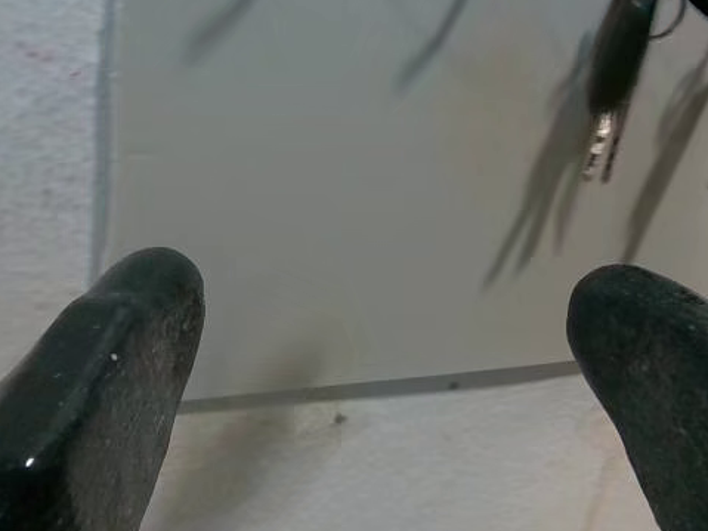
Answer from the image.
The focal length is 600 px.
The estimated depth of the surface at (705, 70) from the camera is 23.8 cm.
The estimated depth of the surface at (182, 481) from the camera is 22.7 cm.
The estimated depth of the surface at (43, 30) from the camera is 15.0 cm.
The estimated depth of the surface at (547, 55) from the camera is 20.7 cm.
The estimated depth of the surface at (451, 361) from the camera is 25.4 cm.
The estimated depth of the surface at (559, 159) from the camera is 22.8 cm.
